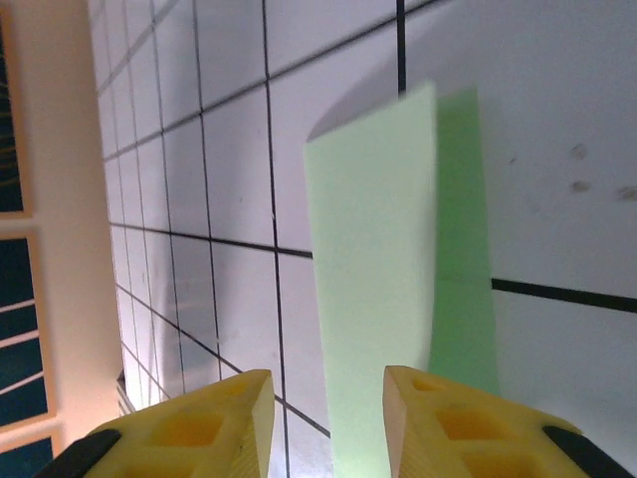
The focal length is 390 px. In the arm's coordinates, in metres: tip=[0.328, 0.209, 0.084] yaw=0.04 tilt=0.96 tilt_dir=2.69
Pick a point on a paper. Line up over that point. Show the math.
Paper: pixel (373, 270)
Spot straight below the gripper: (487, 330)
Error right in the picture ≈ -0.054 m
Error up in the picture ≈ 0.017 m
Picture right, in the arm's axes = (cos(yaw), sin(yaw)) = (cos(0.04), sin(0.04)) = (0.999, 0.040)
Picture up, in the arm's axes = (-sin(yaw), cos(yaw)) = (-0.040, 0.999)
Move = error right · picture right + error up · picture up = -0.054 · (0.999, 0.040) + 0.017 · (-0.040, 0.999) = (-0.055, 0.015) m
New position = tip + move = (0.328, 0.209) + (-0.055, 0.015) = (0.273, 0.224) m
Length of the move = √((-0.055)² + 0.015²) = 0.057 m
Lined up already (within 0.02 m)? 0.057 ≥ 0.02, so no
